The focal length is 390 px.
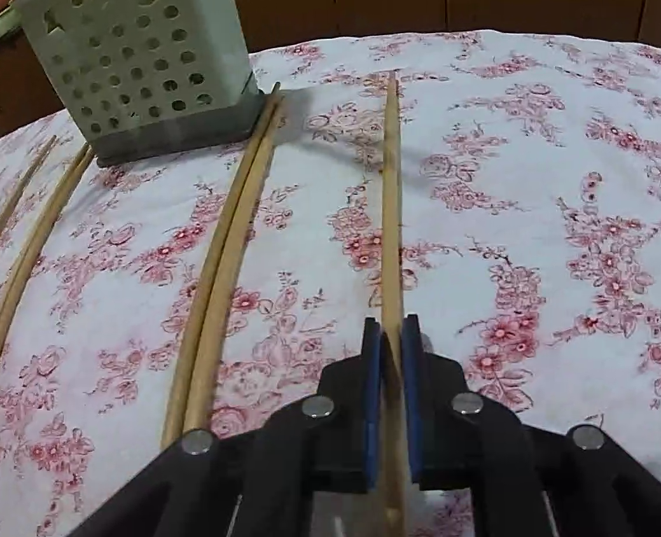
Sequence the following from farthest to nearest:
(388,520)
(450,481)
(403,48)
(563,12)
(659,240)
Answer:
(563,12) > (403,48) > (659,240) > (388,520) > (450,481)

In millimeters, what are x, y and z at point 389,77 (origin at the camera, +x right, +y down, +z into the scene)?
(38, -130, 243)

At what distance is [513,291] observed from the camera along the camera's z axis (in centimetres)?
13.5

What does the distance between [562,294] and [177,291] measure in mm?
160

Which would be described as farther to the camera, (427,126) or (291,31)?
(291,31)

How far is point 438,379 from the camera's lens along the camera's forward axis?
0.088 meters

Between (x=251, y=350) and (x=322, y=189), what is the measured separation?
0.280ft

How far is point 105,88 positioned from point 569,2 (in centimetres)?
148.0

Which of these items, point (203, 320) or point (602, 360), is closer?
point (602, 360)

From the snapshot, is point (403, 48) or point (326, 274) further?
point (403, 48)

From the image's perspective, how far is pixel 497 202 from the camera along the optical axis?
6.42 inches

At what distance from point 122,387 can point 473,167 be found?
7.50 inches

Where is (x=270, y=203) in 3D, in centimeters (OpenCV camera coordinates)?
(-3.0, -3.1, 18.8)

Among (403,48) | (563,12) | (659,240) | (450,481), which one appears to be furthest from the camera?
(563,12)

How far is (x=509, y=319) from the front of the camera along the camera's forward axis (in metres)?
0.129

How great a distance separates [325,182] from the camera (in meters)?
0.190

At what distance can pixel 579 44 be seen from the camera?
0.828 feet

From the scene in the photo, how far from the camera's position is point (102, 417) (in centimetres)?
13.5

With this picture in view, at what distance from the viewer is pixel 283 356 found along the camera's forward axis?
13.9 centimetres

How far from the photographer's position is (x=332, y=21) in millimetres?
1172

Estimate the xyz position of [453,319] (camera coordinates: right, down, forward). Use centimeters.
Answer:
(4.3, 1.9, 13.4)

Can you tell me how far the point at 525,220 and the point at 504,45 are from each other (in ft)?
0.649

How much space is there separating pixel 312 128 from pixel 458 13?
49.22 inches
